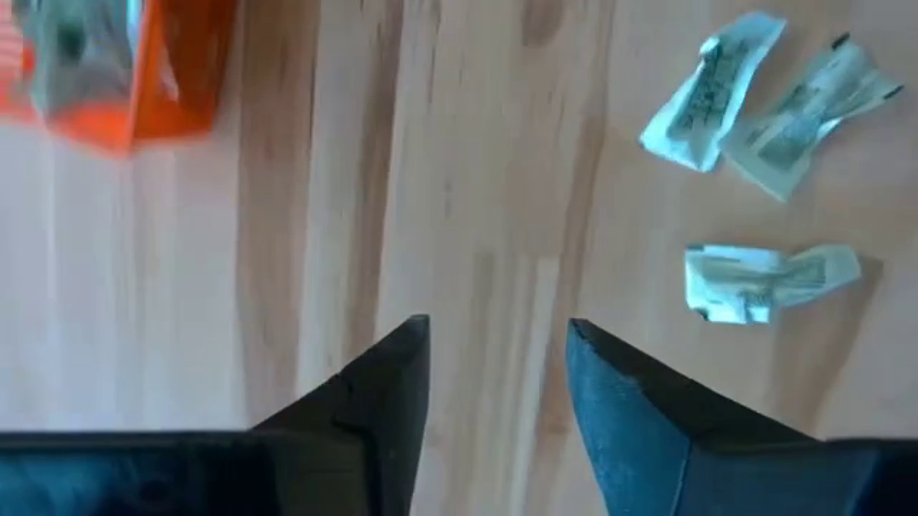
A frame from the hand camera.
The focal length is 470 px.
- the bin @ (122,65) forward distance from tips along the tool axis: 127 mm
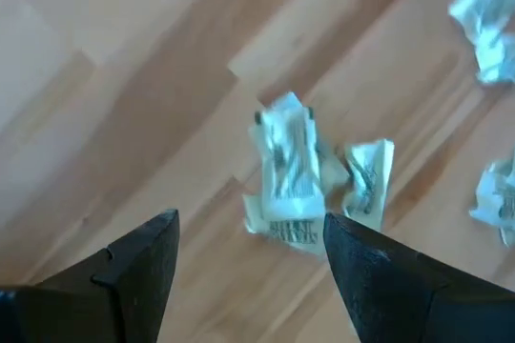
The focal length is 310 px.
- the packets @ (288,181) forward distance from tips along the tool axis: 66 mm
